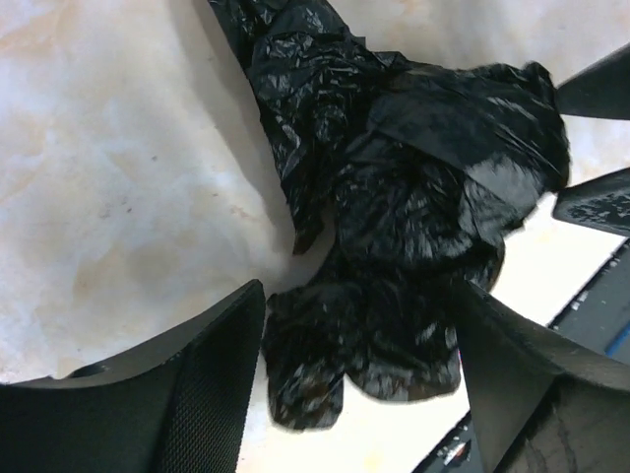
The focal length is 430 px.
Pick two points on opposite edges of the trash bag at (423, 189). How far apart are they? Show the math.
True span ≈ 9.6 cm
Opposite edges: (291, 210), (568, 168)
Apparent span = sqrt((568 - 291)^2 + (210 - 168)^2) = 280 px
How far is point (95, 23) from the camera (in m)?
0.121
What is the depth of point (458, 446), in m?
0.242
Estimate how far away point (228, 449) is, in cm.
10.8
